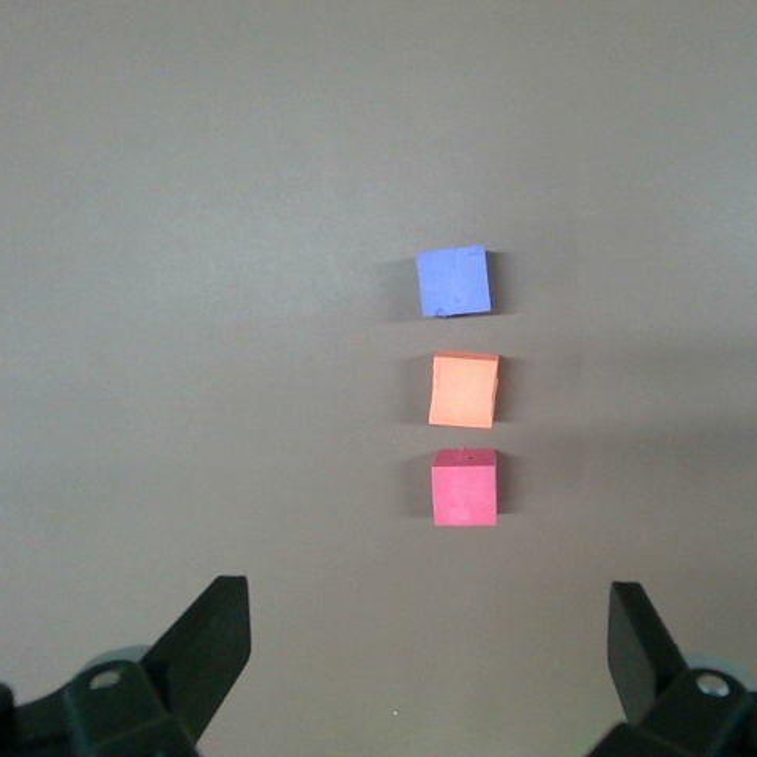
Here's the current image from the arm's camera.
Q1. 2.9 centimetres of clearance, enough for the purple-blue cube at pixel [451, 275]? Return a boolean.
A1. False

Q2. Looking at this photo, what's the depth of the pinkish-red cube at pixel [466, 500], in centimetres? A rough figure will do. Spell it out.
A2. Fifty-eight centimetres.

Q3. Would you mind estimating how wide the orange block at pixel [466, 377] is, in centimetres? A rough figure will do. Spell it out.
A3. Six centimetres.

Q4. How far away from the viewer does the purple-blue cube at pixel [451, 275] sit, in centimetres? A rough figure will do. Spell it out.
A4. Fifty-five centimetres.

